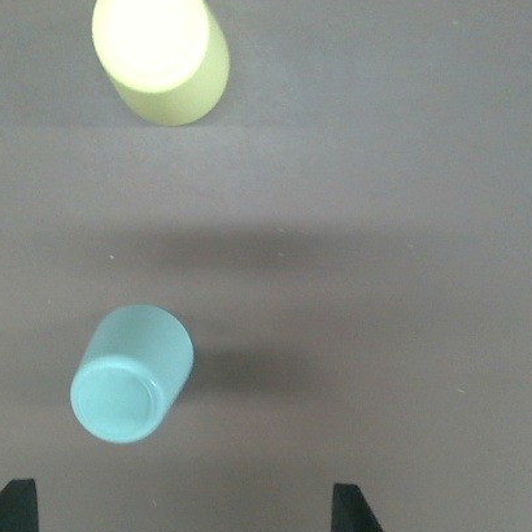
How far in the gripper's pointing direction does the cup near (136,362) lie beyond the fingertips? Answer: 0.125 m
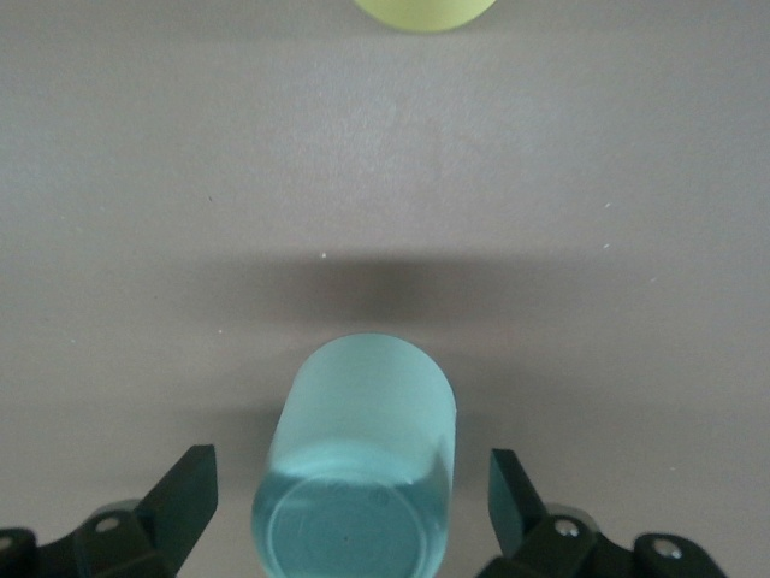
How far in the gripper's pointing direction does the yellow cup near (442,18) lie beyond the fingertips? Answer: 0.026 m
